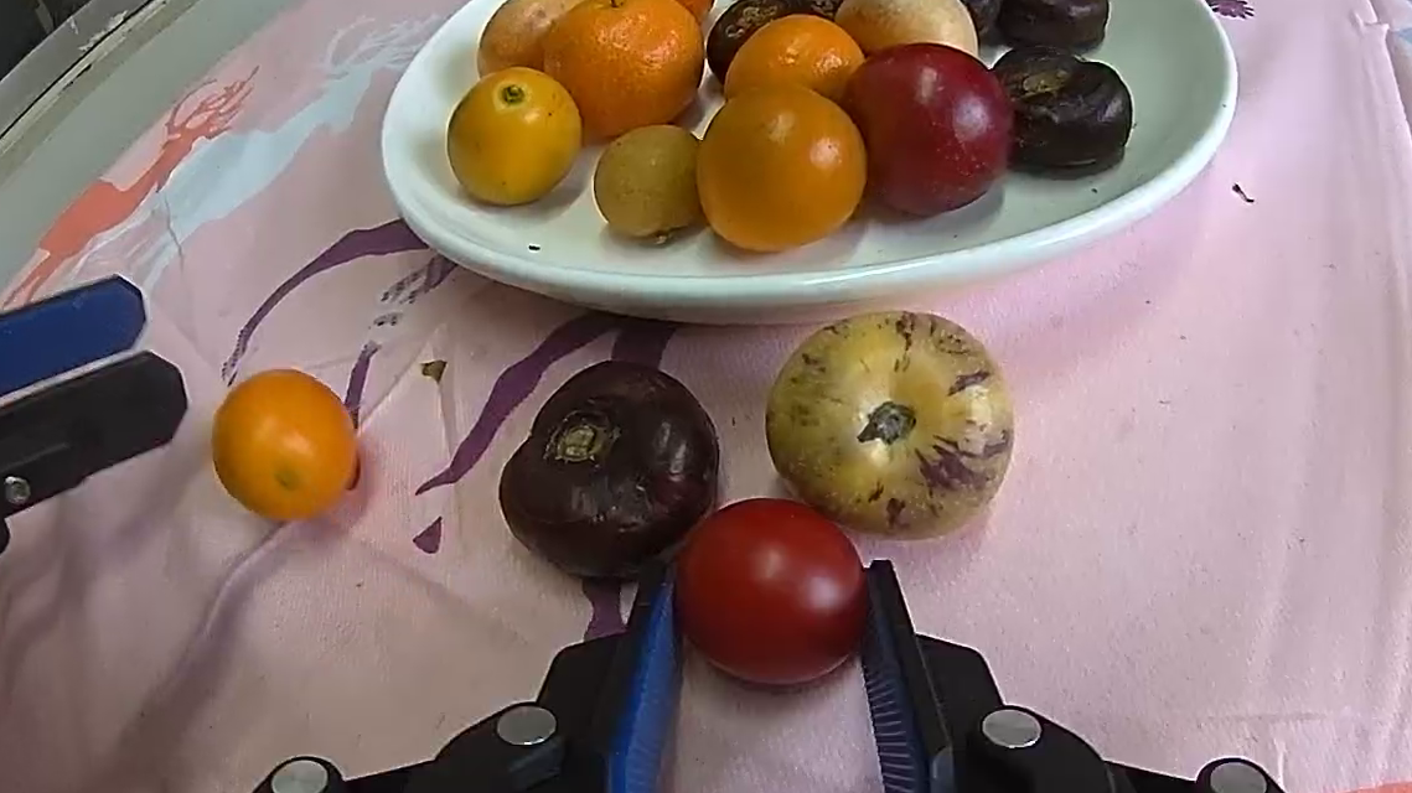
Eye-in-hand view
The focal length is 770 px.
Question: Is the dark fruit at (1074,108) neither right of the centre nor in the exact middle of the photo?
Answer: No.

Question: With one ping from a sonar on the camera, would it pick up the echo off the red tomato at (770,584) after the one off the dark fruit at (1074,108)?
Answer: No.

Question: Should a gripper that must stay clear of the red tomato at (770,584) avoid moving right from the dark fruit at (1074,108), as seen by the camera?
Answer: No.

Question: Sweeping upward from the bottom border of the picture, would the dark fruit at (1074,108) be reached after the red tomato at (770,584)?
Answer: Yes.

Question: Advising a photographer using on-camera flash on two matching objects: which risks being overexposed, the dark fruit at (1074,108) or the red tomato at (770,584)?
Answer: The red tomato.

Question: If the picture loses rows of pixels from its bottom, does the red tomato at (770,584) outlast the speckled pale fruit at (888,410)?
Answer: No.

